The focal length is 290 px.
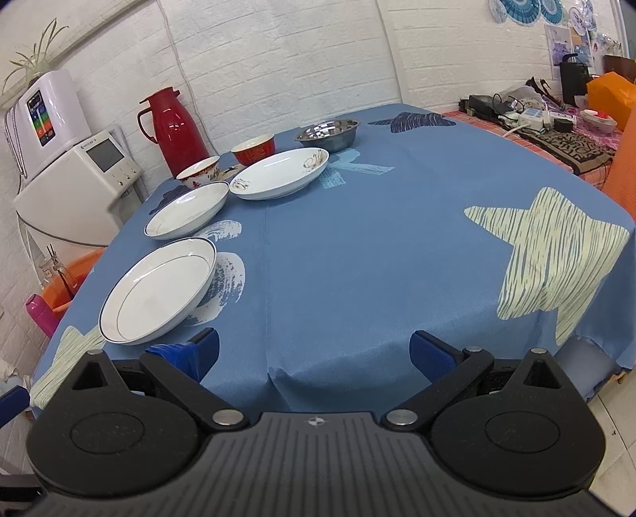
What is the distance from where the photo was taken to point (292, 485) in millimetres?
38

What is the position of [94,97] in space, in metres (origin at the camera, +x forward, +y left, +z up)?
(0.718, 0.805, 0.580)

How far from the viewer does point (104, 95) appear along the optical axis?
728 millimetres

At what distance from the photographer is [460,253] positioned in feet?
0.858

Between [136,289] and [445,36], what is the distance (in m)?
1.198

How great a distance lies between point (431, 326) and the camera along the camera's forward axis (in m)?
0.210

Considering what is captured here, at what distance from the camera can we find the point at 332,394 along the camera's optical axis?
0.214 m

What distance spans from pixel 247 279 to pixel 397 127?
535 mm

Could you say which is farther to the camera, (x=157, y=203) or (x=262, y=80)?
(x=262, y=80)

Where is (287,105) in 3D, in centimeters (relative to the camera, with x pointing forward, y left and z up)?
(89.3, 10.0, 51.0)

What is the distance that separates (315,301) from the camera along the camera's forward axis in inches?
10.45

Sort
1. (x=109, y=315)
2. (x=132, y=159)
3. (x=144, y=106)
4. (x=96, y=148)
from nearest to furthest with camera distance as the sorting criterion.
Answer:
(x=109, y=315)
(x=96, y=148)
(x=144, y=106)
(x=132, y=159)

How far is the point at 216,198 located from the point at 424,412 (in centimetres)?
54.1

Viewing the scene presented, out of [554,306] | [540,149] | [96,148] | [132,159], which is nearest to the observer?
[554,306]

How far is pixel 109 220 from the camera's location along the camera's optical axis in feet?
2.506

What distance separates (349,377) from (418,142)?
47.7cm

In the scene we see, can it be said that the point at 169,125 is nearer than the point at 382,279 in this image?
No

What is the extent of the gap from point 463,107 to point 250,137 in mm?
805

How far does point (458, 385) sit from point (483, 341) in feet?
0.584

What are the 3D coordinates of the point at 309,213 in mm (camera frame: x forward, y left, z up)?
(403, 11, 62)

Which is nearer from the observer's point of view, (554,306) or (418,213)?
(554,306)

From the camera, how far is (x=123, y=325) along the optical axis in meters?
0.300

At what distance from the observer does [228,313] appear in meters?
0.286
